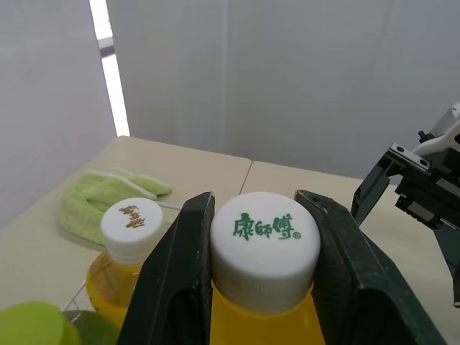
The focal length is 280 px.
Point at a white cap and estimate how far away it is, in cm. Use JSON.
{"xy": [264, 235], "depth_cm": 7.4}
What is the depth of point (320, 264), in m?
0.07
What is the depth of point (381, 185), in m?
0.21
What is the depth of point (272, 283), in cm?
6.8
